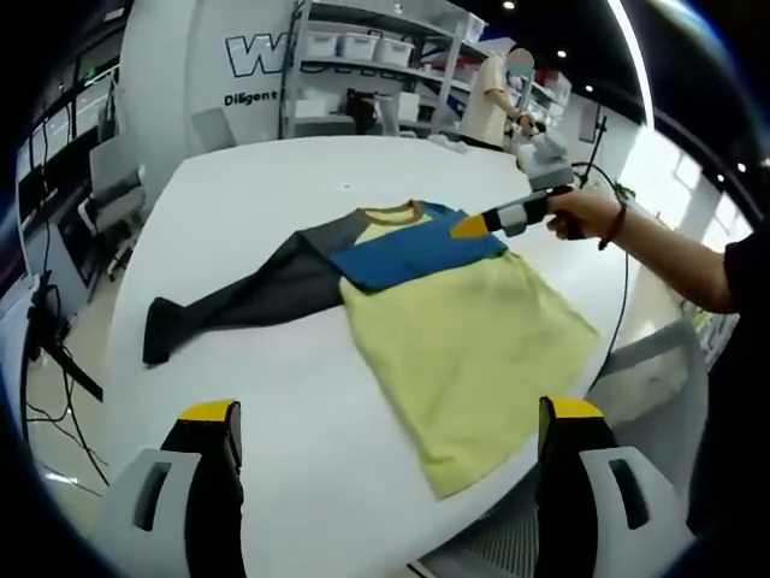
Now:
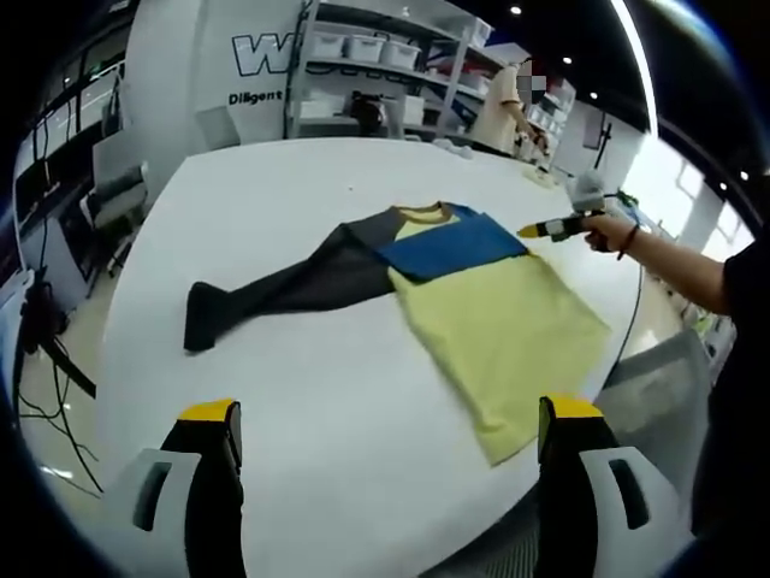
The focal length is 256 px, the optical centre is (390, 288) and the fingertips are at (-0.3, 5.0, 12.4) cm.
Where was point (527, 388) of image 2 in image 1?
[492, 408]
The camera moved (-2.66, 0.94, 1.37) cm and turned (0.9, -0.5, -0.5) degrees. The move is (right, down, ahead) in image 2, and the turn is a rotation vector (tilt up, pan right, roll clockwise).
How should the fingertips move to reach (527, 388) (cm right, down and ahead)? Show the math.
Match in image 1: (492, 408)
Lens distortion: too large to triangulate
Estimated depth ≈ 24.3 cm
Right of the camera ≈ 15.4 cm
Down from the camera ≈ 11.2 cm
From the fingertips = (right, down, depth) − fingertips = (15.4, 11.2, 24.3) − (-0.3, 5.0, 12.4) = (15.7, 6.2, 11.9) cm
Would the fingertips close on that exact spot? no
